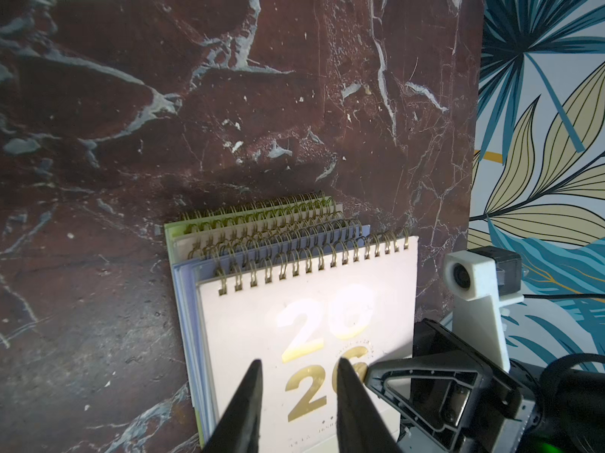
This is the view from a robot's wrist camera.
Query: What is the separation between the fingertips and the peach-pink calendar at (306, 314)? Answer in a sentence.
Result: The distance from the fingertips to the peach-pink calendar at (306, 314) is 7.1 centimetres.
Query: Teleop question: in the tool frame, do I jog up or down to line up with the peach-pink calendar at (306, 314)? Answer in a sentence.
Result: To aim directly at the peach-pink calendar at (306, 314), the end effector must shift, in its own frame, down.
